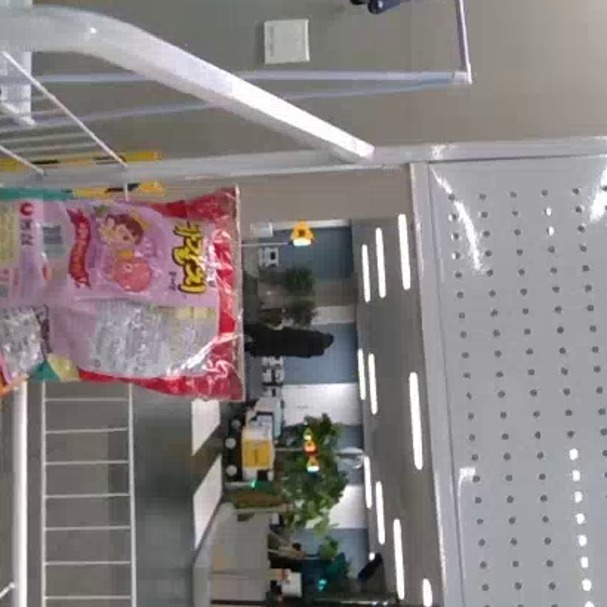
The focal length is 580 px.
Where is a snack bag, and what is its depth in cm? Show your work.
Position in the image: (79, 289)
Edge pixels: (90, 200), (92, 379)
Size in pixels = sqrt((92 - 90)**2 + (379 - 200)**2) = 179 px
Physical size ~ 13.5 cm
Depth = focal length * physical size / size in pixels = 580 * 13.5 / 179 = 43.7 cm
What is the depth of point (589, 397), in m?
0.45
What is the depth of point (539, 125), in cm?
145.7
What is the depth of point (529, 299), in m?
0.47
